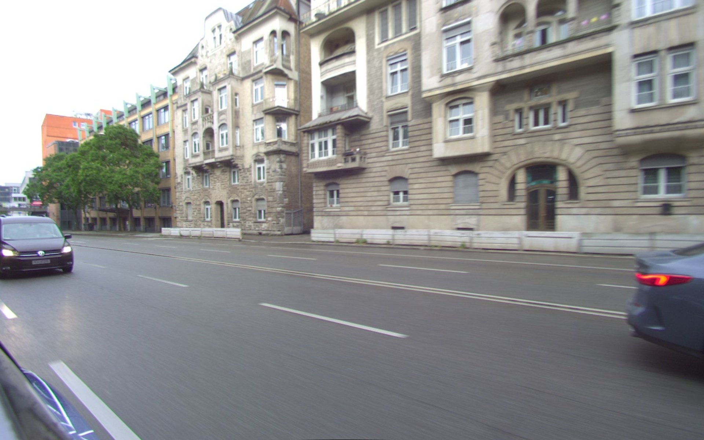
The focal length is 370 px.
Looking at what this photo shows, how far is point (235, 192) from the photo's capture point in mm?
33911

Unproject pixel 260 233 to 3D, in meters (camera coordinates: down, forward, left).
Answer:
(1.21, 31.69, 7.48)

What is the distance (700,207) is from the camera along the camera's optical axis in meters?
13.6

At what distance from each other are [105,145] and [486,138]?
161ft

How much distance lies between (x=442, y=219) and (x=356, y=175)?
681 cm

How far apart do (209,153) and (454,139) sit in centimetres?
2490

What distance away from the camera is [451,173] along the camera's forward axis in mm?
19953

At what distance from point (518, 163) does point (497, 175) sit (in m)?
1.08

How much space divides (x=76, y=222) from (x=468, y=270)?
8266 cm

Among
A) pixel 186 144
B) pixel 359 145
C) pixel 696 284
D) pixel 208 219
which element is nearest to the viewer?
pixel 696 284

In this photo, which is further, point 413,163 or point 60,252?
point 413,163

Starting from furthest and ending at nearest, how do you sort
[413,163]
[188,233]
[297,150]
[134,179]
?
[134,179], [188,233], [297,150], [413,163]

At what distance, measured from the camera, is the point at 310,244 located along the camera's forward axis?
23.2 meters

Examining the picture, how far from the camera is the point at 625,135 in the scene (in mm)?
14259

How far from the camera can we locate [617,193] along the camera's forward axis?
599 inches

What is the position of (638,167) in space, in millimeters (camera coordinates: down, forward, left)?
(-2042, 14802, -11823)

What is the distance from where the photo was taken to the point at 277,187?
98.1 feet

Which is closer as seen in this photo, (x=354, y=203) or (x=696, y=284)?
(x=696, y=284)

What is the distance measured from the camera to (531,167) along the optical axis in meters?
17.8

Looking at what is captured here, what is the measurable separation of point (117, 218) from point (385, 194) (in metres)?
64.6

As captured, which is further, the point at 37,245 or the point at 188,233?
the point at 188,233

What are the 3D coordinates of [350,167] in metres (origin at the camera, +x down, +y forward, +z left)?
(-3.22, 23.56, -0.27)

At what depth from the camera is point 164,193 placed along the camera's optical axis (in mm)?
55457
